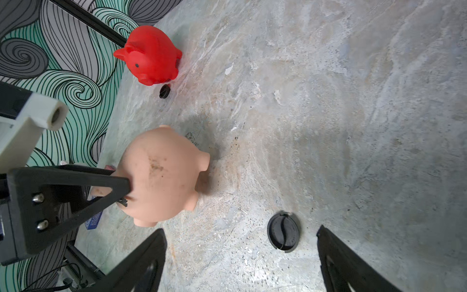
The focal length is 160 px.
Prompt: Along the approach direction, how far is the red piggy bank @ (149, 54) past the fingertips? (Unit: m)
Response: 0.313

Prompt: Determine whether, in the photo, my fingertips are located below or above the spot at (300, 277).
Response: above

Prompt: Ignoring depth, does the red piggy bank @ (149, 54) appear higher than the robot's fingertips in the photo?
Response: yes

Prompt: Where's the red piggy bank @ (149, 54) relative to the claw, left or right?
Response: left

